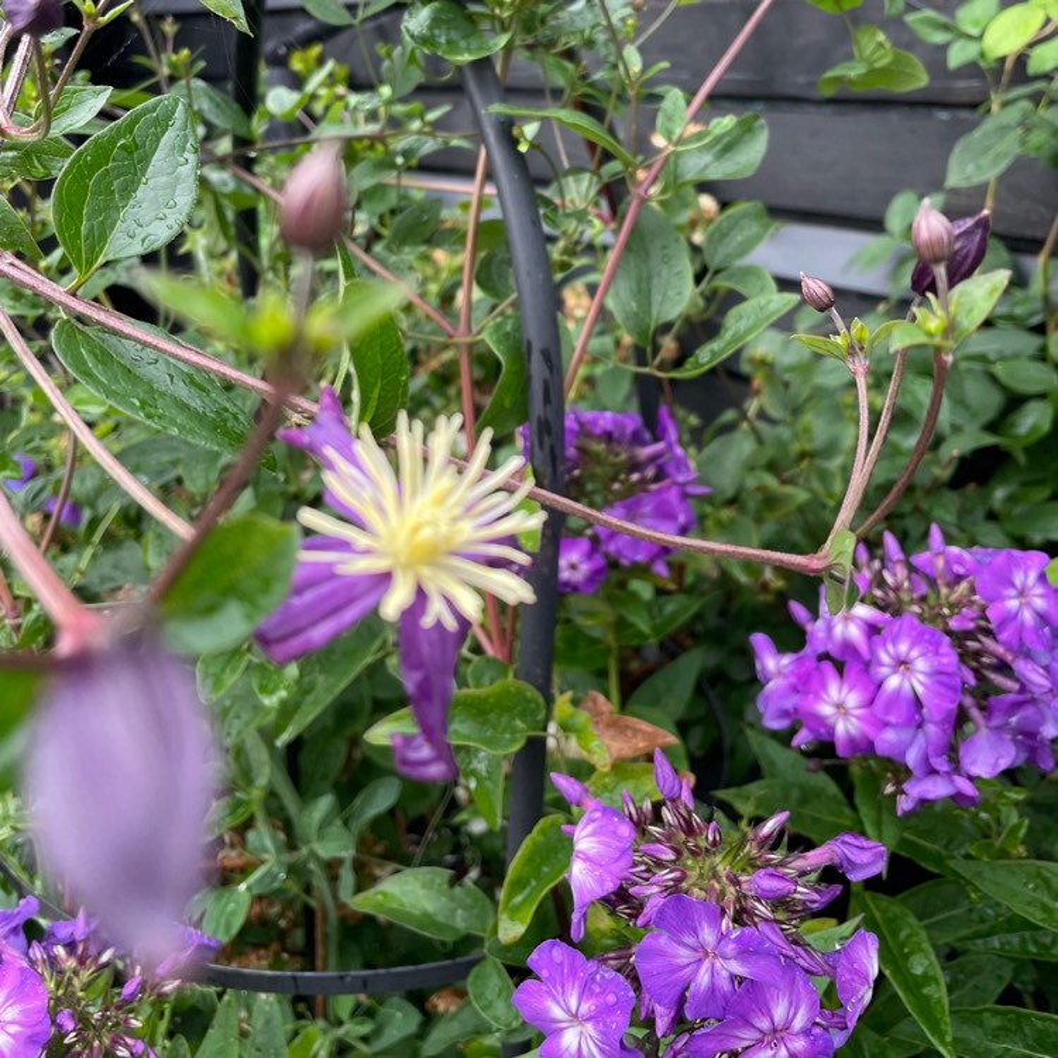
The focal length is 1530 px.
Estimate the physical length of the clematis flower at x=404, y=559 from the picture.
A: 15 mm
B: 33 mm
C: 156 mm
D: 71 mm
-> D
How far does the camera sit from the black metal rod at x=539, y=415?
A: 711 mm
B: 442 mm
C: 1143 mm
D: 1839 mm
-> B
